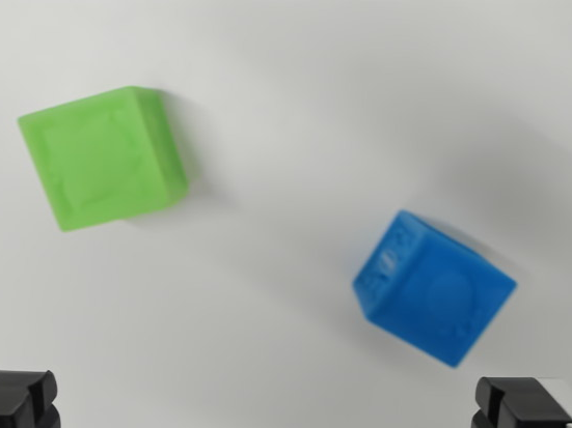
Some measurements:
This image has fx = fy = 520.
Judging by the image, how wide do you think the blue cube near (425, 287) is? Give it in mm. 70 mm.
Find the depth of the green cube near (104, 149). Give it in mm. 239 mm.
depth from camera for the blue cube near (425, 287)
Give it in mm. 257 mm.
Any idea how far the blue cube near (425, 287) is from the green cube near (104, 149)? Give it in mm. 165 mm.
